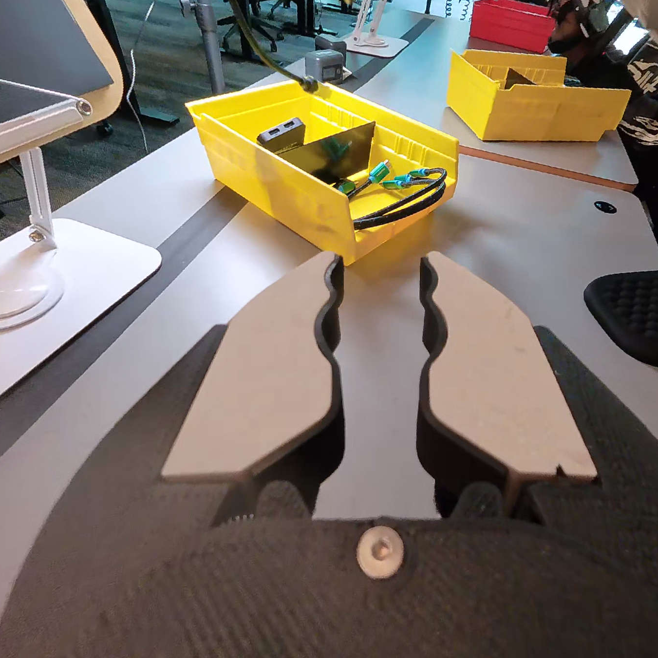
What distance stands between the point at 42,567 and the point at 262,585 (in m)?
0.03

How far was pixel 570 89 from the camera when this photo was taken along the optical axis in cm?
58.9

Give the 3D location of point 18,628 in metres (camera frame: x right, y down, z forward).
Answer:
(-0.035, 0.034, 0.057)

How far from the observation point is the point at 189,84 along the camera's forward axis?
8.596 feet

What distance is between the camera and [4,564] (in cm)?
28.6

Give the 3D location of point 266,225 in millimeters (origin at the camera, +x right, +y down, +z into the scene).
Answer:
(-75, -136, 503)

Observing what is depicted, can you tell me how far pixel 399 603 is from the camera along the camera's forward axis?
4.9cm

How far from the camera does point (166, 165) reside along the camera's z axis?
1.945 ft

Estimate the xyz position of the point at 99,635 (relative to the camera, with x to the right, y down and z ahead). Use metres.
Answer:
(-0.024, 0.032, 0.051)

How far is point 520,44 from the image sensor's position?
3.663ft

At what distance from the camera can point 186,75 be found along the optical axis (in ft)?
8.91

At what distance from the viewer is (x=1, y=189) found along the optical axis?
5.766 feet

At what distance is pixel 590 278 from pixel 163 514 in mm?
529

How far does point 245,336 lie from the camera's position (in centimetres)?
9.4

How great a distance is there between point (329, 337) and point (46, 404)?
0.33m
